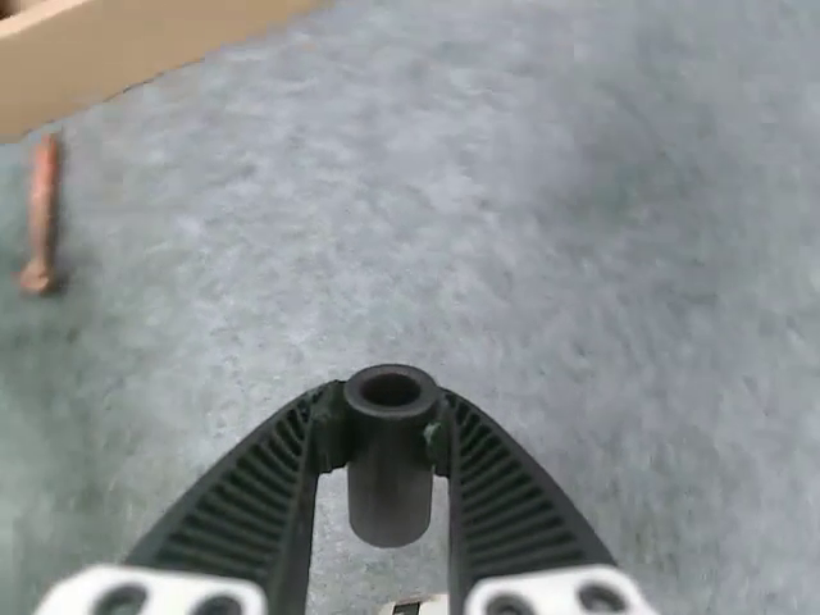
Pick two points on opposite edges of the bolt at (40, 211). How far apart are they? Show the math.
Physical span ≈ 8.0 cm
Opposite edges: (38, 294), (43, 135)
Span in the image = √((43 − 38)² + (294 − 135)²) = 159 px
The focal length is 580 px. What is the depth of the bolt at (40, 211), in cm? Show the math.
Distance from the camera = focal length × physical span / span in the image = 580 × 8.0 / 159 = 29.2 cm
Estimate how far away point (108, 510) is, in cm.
28.7
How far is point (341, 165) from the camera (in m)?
0.276
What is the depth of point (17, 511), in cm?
29.1
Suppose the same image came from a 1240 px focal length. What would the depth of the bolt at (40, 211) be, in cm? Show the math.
Distance from the camera = focal length × physical span / span in the image = 1240 × 8.0 / 159 = 62.4 cm
